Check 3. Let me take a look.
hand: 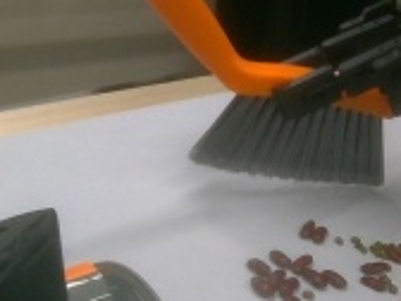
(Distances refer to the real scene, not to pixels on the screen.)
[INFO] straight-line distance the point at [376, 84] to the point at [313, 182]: 109 mm
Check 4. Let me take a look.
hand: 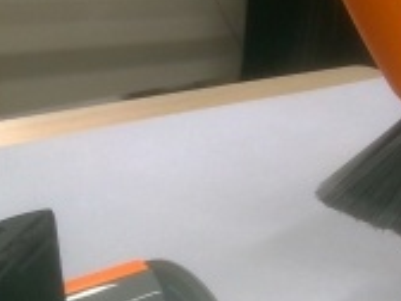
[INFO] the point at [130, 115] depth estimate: 547 mm
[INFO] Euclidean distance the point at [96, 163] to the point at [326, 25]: 1259 mm
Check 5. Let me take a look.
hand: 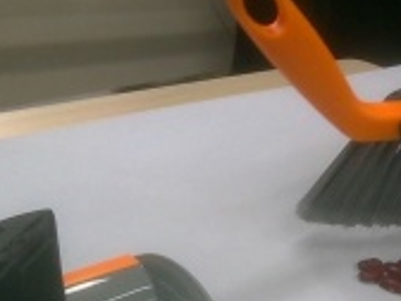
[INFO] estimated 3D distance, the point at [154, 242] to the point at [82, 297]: 64 mm
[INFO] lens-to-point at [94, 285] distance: 260 mm
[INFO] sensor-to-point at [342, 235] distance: 321 mm
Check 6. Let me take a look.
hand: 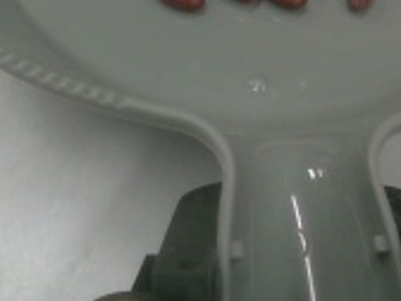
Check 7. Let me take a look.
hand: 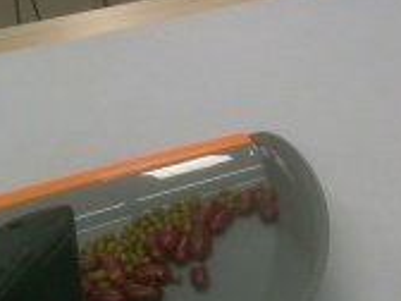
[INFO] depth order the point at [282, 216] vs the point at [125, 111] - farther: The point at [125, 111]
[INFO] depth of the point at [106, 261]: 204 mm
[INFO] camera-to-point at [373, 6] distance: 416 mm
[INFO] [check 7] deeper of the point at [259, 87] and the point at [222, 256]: The point at [259, 87]
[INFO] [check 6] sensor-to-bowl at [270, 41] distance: 163 mm
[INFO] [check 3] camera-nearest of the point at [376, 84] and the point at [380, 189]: The point at [376, 84]
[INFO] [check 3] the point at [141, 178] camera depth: 382 mm
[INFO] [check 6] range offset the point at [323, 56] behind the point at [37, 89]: 25 mm
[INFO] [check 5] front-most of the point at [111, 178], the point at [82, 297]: The point at [82, 297]
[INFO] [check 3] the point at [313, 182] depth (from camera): 385 mm
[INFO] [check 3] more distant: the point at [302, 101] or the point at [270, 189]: The point at [270, 189]
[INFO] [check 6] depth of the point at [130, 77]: 143 mm
